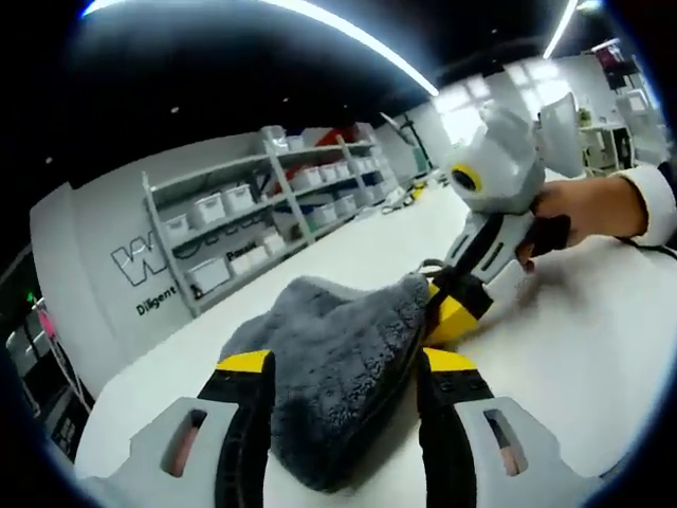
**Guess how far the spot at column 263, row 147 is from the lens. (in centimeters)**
About 260.4 centimeters

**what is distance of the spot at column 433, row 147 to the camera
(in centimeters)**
About 523.0 centimeters

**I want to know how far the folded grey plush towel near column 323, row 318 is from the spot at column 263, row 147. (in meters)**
About 2.988 meters

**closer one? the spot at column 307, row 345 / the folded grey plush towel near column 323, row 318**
The spot at column 307, row 345

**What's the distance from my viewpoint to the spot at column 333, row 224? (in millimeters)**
About 2944 millimeters

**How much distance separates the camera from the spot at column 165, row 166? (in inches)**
About 78.0 inches

